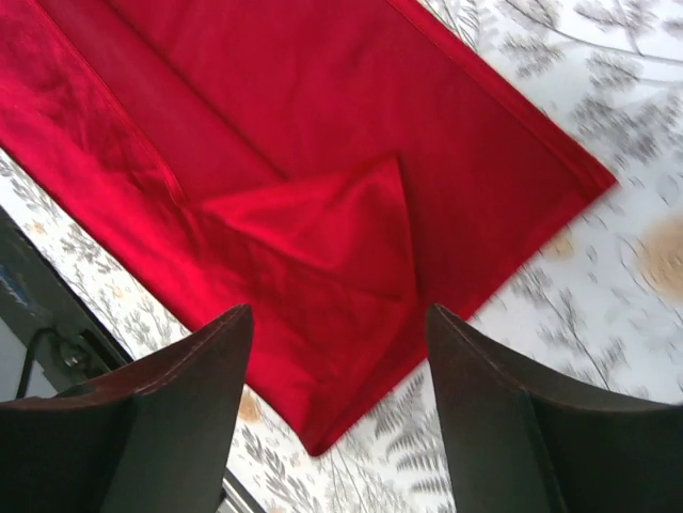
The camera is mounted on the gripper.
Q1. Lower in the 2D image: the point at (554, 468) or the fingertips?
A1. The point at (554, 468).

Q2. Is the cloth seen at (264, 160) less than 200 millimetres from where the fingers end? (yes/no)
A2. Yes.

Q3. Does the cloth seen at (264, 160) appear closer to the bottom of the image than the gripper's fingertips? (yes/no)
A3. No.

